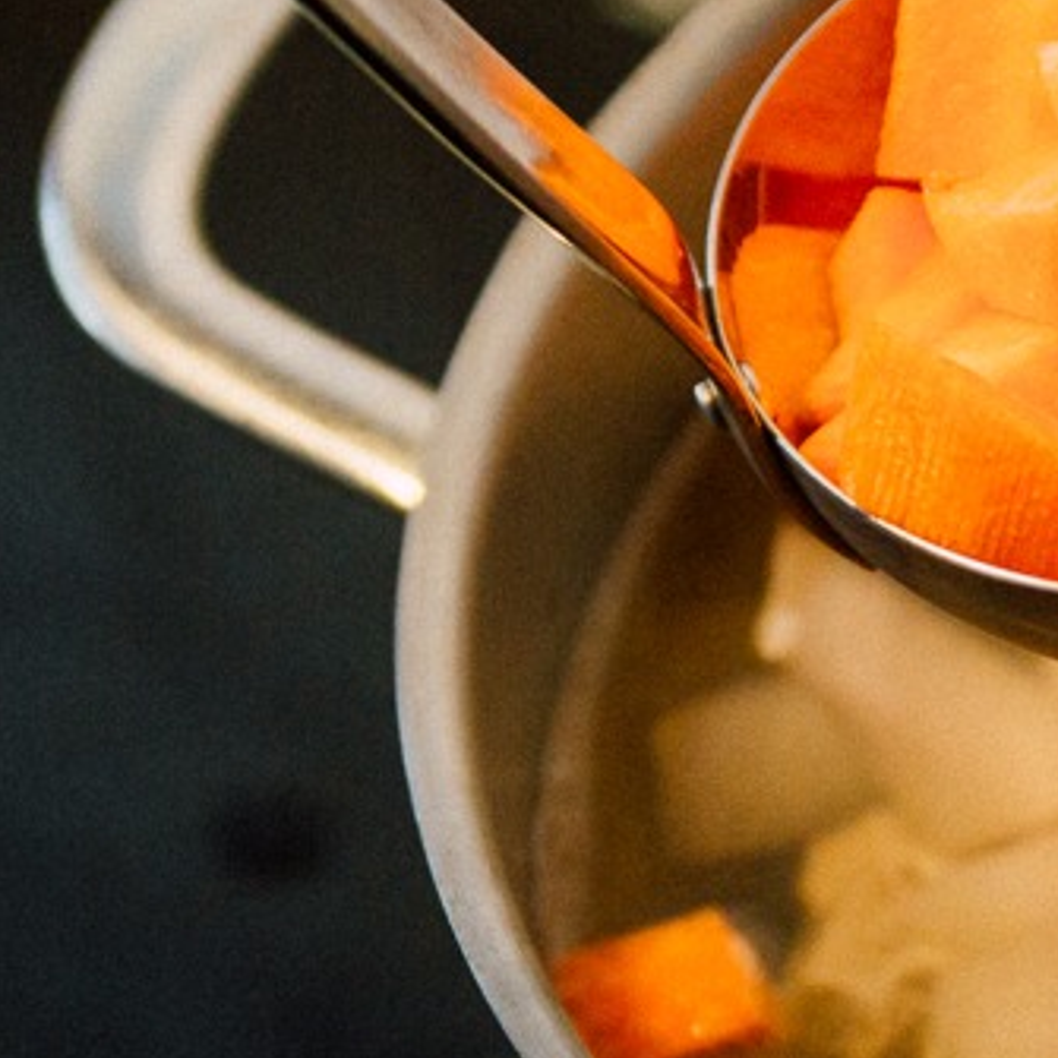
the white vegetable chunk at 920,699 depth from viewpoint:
16 inches
